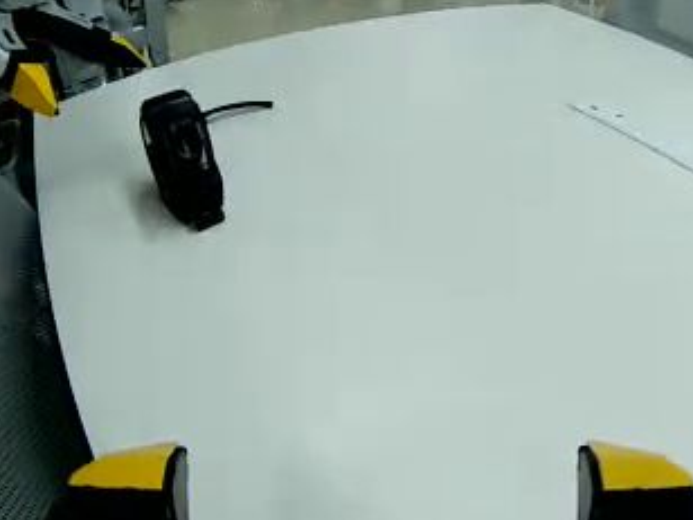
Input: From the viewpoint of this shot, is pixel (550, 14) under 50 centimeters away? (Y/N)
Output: N.
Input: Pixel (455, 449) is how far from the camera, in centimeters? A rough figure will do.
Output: ~22 centimeters.
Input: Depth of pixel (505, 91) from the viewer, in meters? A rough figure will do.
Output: ~0.55 meters.
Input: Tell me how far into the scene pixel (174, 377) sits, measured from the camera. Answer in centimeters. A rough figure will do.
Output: ~25 centimeters.
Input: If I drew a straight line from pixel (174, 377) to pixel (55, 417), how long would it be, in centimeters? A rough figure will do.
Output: ~9 centimeters.
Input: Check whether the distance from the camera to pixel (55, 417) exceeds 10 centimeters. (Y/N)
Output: Y.
